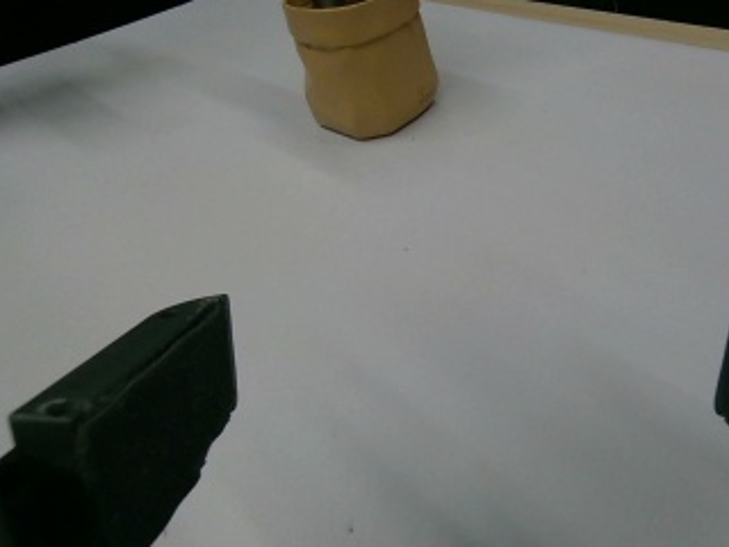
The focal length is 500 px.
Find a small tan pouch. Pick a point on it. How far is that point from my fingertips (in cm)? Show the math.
Where the fingertips would meet: pixel (464, 302), depth ~ 11.2 cm
Small tan pouch: pixel (361, 39), depth ~ 26.6 cm
Forward = object depth - fingertip depth = 26.6 - 11.2 = 15.4 cm
Right of the fingertips ~ -4.3 cm
Down from the fingertips ~ -13.2 cm
Straight-line distance = sqrt(forward**2 + right**2 + down**2) = sqrt(15.4**2 + (-4.3)**2 + (-13.2)**2) = 20.7 cm
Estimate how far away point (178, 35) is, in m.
0.516
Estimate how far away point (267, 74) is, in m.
0.406
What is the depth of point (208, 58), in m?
0.451
